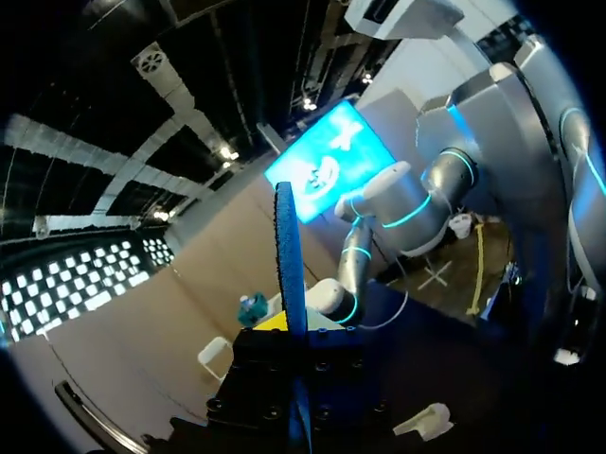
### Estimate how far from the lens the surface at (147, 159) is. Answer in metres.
3.319 metres

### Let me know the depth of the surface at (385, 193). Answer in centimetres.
33.0 centimetres

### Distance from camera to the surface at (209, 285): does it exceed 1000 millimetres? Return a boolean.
true

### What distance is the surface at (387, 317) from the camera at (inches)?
29.4 inches

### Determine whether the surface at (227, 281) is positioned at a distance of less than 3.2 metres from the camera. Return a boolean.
true

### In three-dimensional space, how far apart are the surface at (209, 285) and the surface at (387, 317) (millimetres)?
2410 millimetres

